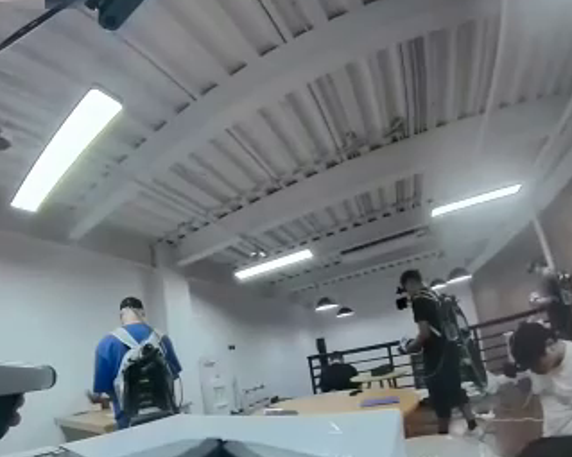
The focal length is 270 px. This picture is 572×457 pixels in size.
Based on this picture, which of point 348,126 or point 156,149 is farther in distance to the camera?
point 348,126

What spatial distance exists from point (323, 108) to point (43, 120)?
2165 millimetres

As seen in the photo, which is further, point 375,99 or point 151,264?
point 151,264

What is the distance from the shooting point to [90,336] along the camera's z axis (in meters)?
2.202

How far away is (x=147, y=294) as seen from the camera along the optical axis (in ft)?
10.272

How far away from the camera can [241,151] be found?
2.571 metres

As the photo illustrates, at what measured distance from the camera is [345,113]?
8.064 ft

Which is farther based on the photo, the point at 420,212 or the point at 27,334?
the point at 420,212

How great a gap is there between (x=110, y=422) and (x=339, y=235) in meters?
4.191

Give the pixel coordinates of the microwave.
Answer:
(257, 438)

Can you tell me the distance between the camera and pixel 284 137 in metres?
2.551

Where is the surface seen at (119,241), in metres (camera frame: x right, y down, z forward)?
(-2.068, 0.061, 3.026)

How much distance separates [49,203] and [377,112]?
326.3cm

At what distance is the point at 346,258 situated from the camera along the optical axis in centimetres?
489.4

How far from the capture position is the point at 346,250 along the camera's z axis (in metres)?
4.885

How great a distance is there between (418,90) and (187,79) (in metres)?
1.859

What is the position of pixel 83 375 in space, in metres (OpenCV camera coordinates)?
(-2.023, 1.390, 1.932)

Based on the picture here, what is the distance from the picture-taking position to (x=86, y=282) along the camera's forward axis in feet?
7.950
